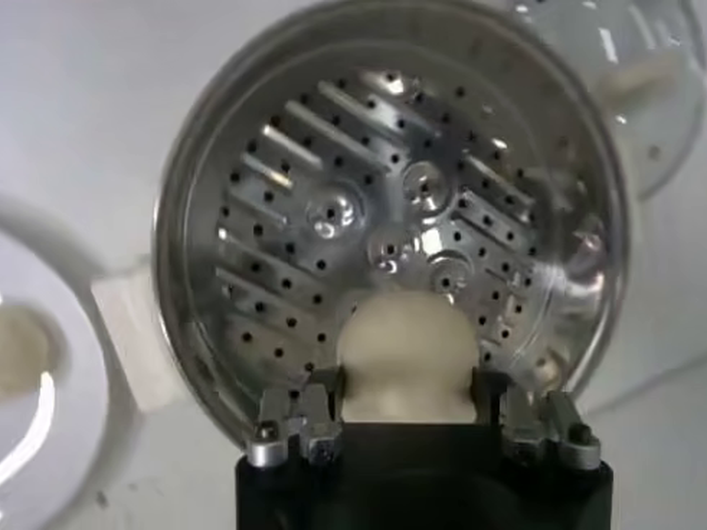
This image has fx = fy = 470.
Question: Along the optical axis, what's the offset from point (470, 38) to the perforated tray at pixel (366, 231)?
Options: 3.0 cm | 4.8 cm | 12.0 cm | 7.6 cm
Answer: 4.8 cm

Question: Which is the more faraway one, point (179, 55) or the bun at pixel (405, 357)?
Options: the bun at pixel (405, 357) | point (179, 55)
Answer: point (179, 55)

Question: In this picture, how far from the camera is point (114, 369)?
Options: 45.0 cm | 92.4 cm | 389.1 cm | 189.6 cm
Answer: 45.0 cm

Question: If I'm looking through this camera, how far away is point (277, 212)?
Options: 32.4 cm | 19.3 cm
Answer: 32.4 cm

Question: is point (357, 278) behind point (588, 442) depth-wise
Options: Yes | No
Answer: Yes

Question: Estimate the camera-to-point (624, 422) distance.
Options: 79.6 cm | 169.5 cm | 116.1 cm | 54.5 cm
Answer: 54.5 cm

